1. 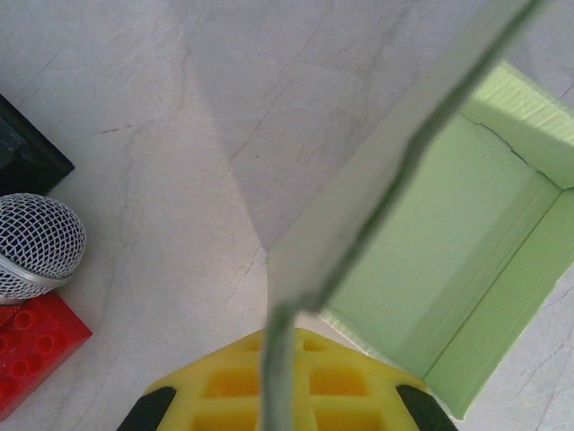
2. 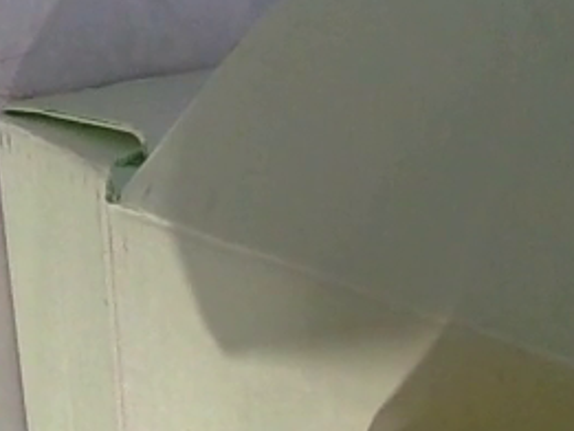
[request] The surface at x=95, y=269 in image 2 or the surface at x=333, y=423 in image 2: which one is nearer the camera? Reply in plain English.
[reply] The surface at x=333, y=423 in image 2 is in front.
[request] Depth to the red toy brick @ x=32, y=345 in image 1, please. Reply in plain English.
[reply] It's roughly 17.1 cm from the lens.
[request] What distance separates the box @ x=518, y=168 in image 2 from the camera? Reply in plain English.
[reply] 8.1 cm.
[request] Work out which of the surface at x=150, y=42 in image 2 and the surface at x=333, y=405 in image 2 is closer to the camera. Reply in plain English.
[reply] The surface at x=333, y=405 in image 2, by the look of it.
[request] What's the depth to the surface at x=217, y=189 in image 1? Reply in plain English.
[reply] 20.4 cm.
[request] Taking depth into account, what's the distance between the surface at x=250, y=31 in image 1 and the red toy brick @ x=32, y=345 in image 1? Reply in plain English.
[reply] Estimated: 21.0 cm.
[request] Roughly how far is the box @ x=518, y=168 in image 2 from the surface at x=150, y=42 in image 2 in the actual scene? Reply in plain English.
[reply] The distance is about 9.8 cm.
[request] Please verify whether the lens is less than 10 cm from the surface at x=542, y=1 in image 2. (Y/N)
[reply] Y
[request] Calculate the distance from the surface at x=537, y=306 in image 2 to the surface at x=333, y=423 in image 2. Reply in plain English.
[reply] 3.0 cm or so.
